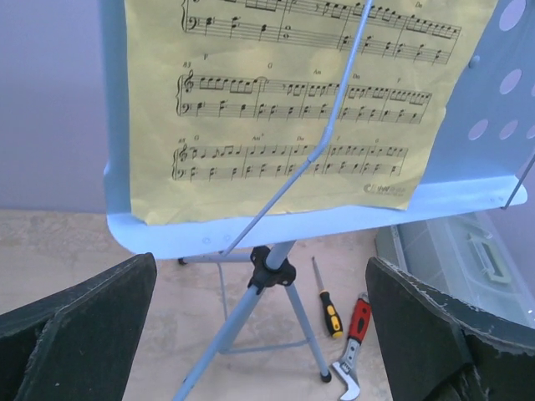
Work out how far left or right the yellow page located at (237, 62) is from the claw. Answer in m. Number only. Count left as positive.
0.013
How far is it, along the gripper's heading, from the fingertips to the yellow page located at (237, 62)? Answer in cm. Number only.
8.9
